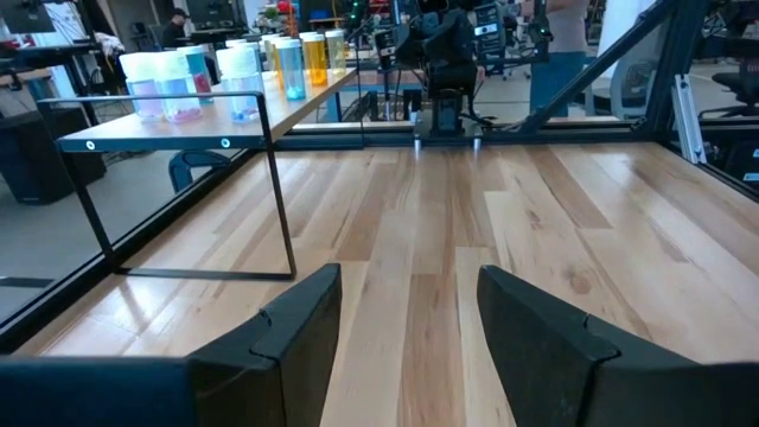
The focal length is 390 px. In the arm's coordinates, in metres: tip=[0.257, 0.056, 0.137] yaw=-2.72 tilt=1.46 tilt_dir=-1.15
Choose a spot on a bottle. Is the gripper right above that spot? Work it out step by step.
Bottle: at (138, 67)
Spot straight below the gripper: below the image
Gap right in the image ≈ -0.232 m
Gap up in the image ≈ 0.287 m
Image right, in the arm's axes = (cos(yaw), sin(yaw)) = (cos(-2.72), sin(-2.72)) = (-0.912, -0.409)
Image up, in the arm's axes = (-sin(yaw), cos(yaw)) = (0.409, -0.912)
Move = gap right · image right + gap up · image up = -0.232 · (-0.912, -0.409) + 0.287 · (0.409, -0.912) = (0.329, -0.167) m
Target = tip + move = (0.257, 0.056) + (0.329, -0.167) = (0.586, -0.111) m
Length of the move = √(0.329² + (-0.167)²) = 0.369 m
Lined up (within 0.02 m)? 0.369 ≥ 0.02, so no
